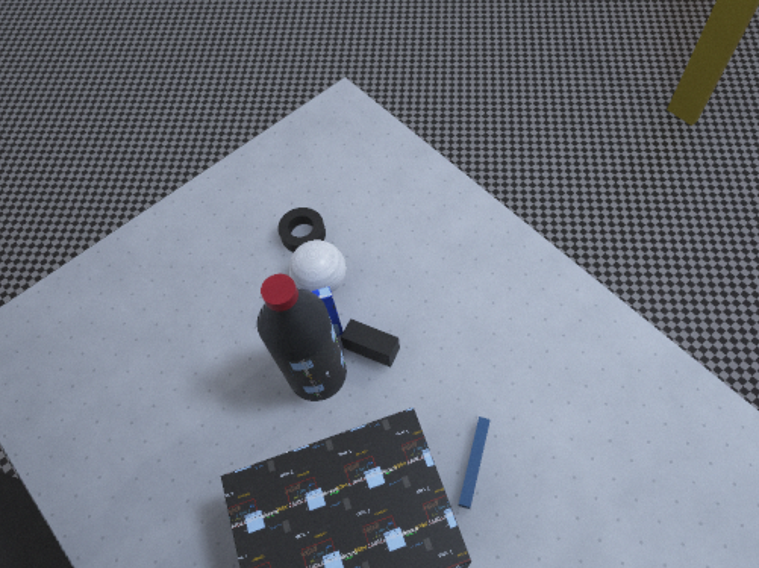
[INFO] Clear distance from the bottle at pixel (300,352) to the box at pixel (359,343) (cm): 0.8 cm
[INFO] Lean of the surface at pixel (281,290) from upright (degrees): 90°
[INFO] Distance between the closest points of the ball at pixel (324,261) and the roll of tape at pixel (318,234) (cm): 1.6 cm
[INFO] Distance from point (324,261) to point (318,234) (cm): 8.2 cm
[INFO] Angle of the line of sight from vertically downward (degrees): 29°
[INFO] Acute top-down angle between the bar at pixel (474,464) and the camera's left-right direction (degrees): 73°
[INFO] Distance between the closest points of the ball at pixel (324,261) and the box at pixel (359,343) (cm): 4.4 cm
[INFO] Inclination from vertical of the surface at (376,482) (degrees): 90°
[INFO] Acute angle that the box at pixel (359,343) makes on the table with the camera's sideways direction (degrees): 25°
